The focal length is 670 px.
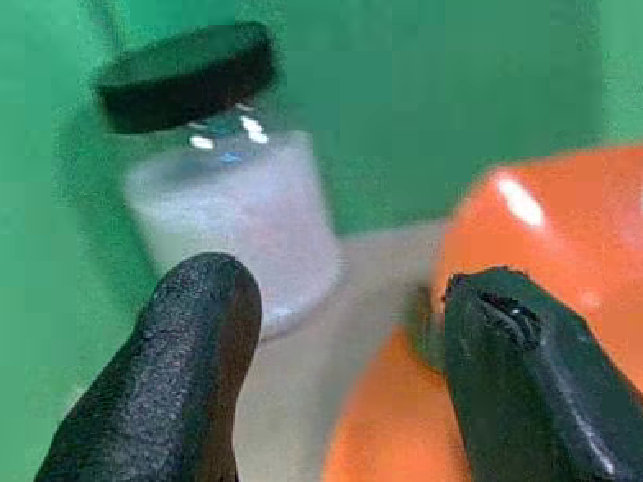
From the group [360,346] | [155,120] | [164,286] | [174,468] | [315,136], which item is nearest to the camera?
[174,468]

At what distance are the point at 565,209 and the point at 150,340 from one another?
0.957 ft

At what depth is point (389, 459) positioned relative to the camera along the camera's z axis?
264 mm

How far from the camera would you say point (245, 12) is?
38.3 cm

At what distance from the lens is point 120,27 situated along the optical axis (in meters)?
0.392

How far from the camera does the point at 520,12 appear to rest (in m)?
0.373

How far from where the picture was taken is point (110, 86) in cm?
30.9

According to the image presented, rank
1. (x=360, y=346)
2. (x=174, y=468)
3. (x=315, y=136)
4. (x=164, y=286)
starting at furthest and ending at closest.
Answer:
(x=315, y=136) > (x=360, y=346) > (x=164, y=286) > (x=174, y=468)

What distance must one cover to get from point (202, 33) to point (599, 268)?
0.240m

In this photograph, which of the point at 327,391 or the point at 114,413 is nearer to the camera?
the point at 114,413

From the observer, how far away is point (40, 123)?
32.1 cm

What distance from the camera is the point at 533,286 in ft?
0.286

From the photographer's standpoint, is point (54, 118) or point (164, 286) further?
point (54, 118)

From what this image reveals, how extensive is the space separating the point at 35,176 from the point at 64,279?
5.2cm

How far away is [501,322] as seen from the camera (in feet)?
0.262

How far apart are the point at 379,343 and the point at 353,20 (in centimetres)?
18.3

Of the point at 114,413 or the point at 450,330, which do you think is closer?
the point at 114,413

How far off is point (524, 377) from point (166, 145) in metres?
0.274

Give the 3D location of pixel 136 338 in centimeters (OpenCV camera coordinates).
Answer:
(-2.1, 1.1, 7.5)

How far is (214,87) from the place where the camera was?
30.5cm

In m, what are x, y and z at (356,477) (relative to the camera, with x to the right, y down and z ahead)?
(0.013, 0.091, 0.256)

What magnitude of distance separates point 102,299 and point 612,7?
319 mm

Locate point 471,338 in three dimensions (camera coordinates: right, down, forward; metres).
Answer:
(0.020, 0.013, 0.088)
